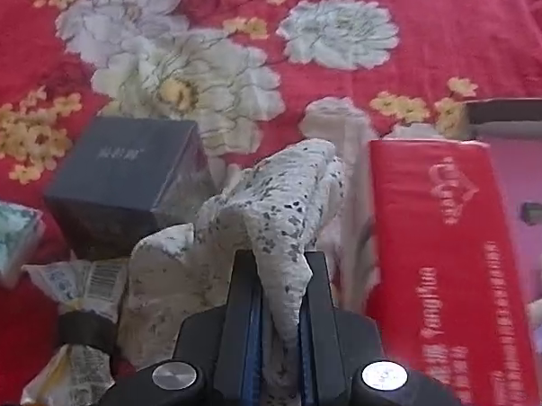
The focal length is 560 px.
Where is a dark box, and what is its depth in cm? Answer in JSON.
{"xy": [133, 179], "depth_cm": 29.7}
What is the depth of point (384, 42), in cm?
46.7
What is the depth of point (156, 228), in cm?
28.6
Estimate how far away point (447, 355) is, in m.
0.194
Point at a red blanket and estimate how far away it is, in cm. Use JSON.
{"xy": [228, 8], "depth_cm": 52.0}
